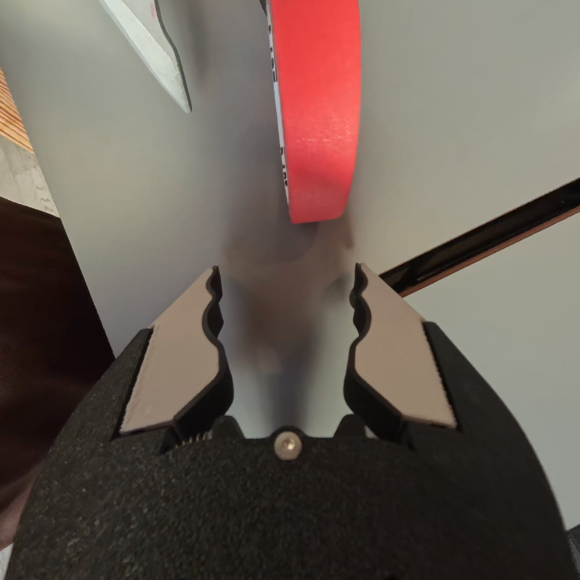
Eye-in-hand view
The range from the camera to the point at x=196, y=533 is 40 mm.
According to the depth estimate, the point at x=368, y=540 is 40 mm from the camera.
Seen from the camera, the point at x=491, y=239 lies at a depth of 164 mm.
